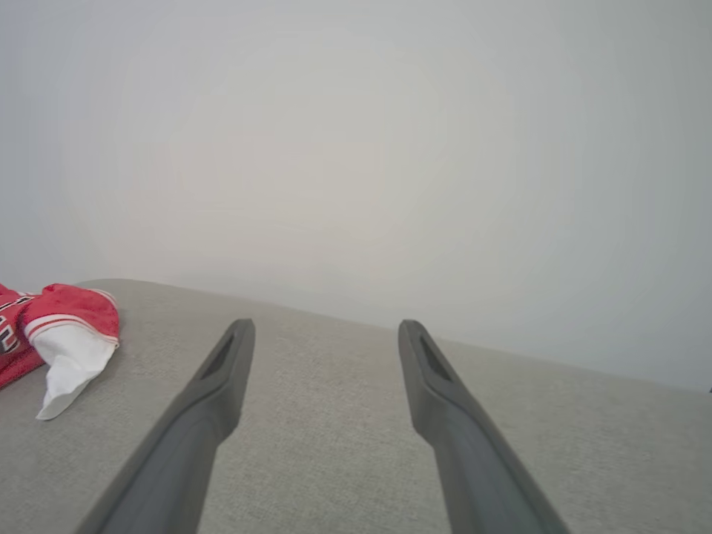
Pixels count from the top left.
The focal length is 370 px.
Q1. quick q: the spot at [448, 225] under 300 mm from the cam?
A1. No.

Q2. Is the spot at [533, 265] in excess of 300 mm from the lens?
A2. Yes.

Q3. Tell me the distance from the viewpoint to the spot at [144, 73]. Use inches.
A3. 22.1 in or so.

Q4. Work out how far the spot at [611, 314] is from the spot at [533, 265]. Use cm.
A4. Just about 11.4 cm.

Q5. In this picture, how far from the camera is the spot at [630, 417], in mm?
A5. Estimated at 305 mm.

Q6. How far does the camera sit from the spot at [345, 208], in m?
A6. Roughly 0.558 m.

